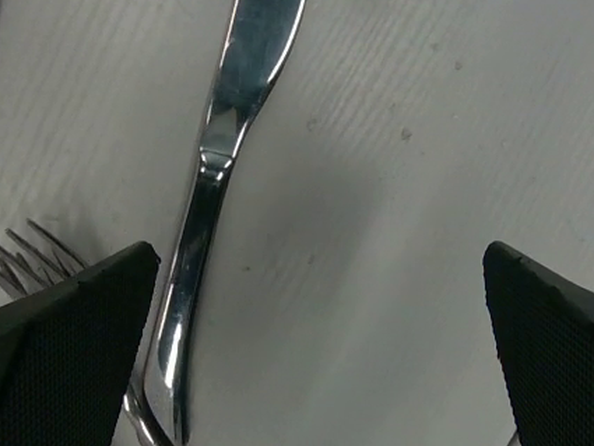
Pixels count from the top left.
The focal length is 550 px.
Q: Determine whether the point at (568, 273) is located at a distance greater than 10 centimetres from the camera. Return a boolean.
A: true
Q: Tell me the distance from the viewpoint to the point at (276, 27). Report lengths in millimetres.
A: Around 179 millimetres.
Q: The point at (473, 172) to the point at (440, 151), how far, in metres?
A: 0.016 metres
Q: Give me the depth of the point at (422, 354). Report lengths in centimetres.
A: The point at (422, 354) sits about 22.3 centimetres away.
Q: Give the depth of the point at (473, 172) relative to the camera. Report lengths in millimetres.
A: Estimated at 204 millimetres.
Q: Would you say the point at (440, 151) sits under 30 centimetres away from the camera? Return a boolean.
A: true
